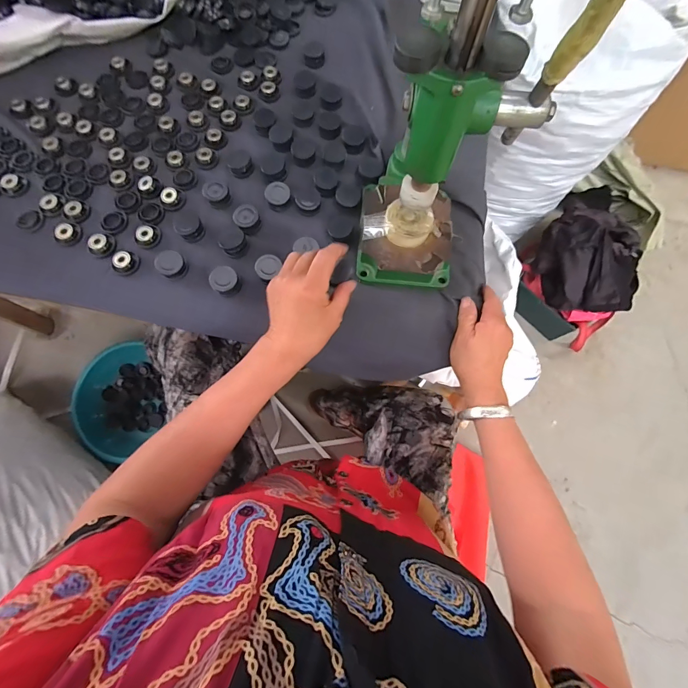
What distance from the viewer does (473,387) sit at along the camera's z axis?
397mm

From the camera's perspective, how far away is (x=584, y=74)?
573 millimetres

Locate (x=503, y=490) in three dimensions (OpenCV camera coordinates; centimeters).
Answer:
(16.4, 15.0, 36.7)

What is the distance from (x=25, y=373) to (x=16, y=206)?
22.78 inches

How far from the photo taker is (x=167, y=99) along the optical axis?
0.53 meters

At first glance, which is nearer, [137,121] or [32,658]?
[32,658]

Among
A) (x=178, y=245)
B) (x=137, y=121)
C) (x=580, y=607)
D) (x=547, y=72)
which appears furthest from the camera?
(x=137, y=121)

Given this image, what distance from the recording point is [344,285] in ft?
1.29

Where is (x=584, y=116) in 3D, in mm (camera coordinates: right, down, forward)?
(425, -402, 612)

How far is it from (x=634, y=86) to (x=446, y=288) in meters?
0.53

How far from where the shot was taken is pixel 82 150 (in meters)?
0.50

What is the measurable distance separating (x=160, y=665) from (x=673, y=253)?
1.41 meters

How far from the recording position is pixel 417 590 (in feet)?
0.88

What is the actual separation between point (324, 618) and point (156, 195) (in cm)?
51.3

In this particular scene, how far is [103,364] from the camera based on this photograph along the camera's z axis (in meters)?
0.82

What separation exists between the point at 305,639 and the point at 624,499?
0.96 meters

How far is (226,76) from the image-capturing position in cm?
54.6

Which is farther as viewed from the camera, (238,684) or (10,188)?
(10,188)

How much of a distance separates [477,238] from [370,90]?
0.960 feet

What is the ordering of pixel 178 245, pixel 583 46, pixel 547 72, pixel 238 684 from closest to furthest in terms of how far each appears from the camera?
pixel 238 684, pixel 583 46, pixel 547 72, pixel 178 245

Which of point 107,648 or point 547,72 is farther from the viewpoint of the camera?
point 547,72

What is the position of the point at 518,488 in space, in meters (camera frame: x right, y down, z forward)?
(0.174, 0.144, 0.358)

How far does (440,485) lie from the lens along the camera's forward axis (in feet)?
1.51
